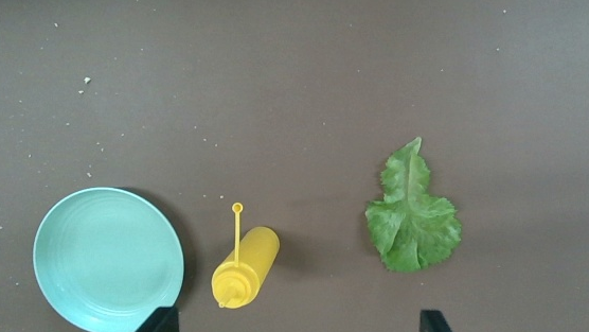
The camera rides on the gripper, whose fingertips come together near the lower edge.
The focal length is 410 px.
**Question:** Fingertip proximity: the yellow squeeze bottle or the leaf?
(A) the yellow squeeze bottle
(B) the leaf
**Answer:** A

